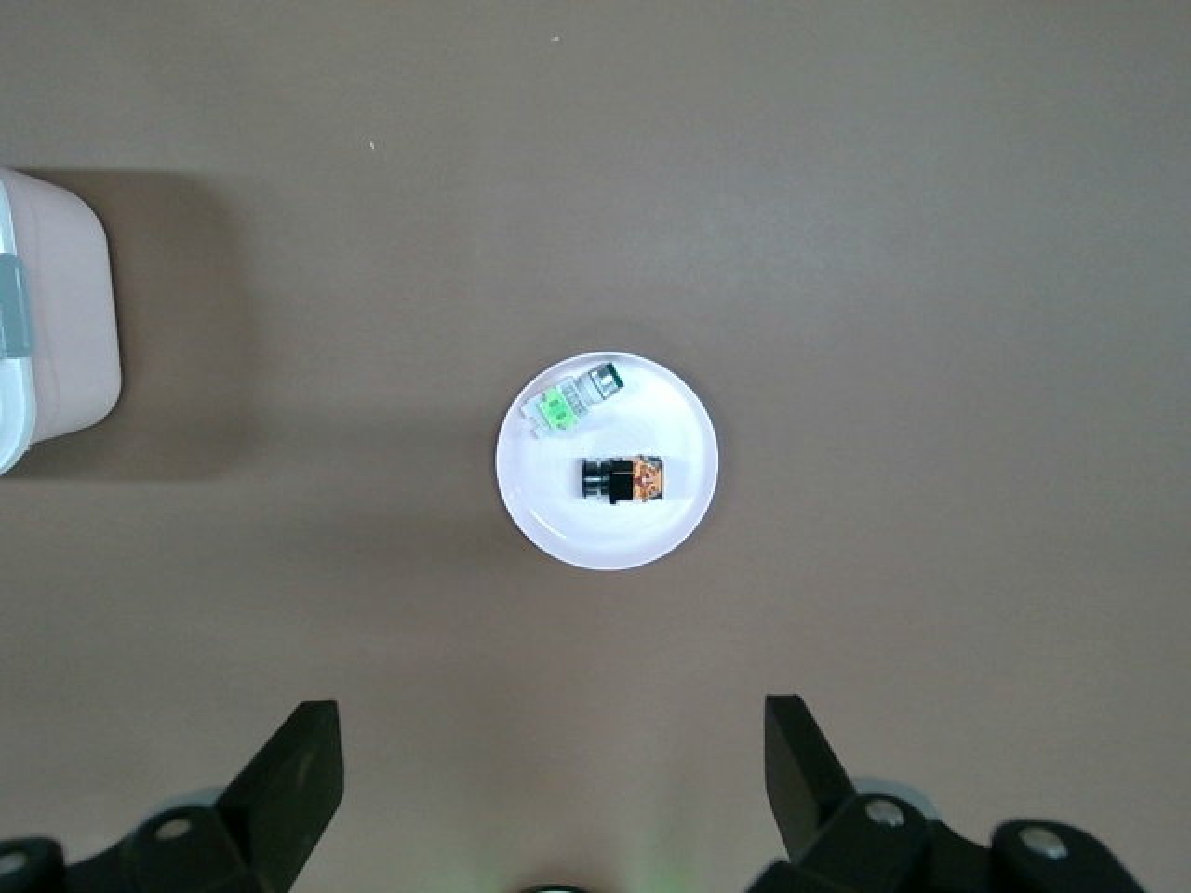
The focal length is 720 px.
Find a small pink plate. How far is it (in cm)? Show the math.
Pixel: (615, 536)
Endpoints: (495, 461), (717, 461)
Apparent span = 717 - 495 = 222 px
Physical span ≈ 18.5 cm
Depth = focal length × physical span / apparent span = 720 × 18.5 / 222 = 60.0 cm
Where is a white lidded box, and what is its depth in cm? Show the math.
Pixel: (56, 317)
Endpoints: (61, 188), (61, 436)
Apparent span = 436 - 188 = 248 px
Physical span ≈ 18.9 cm
Depth = focal length × physical span / apparent span = 720 × 18.9 / 248 = 54.9 cm
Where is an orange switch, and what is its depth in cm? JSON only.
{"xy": [622, 480], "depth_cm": 60.3}
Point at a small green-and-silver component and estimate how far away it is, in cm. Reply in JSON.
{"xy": [568, 406], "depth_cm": 57.9}
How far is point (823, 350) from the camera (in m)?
0.60
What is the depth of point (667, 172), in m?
0.57
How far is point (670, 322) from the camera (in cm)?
59.6
